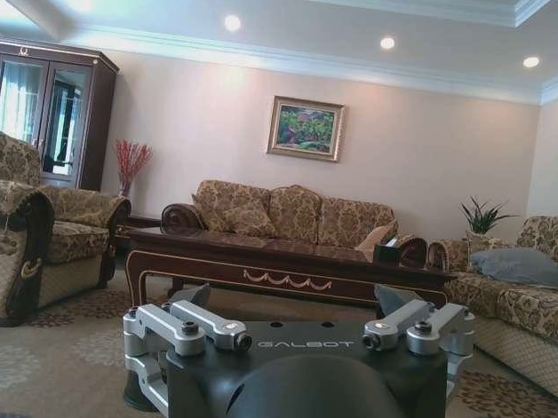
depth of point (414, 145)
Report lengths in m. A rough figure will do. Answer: 3.89 m from the camera.
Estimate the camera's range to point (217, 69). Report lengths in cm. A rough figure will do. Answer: Close to 389 cm.
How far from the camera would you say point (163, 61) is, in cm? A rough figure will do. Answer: Around 389 cm.
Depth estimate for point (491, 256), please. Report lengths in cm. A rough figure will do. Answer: Point (491, 256) sits about 226 cm away.
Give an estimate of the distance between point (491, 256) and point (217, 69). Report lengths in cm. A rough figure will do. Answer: I get 323 cm.
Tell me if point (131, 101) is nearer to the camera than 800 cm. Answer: Yes
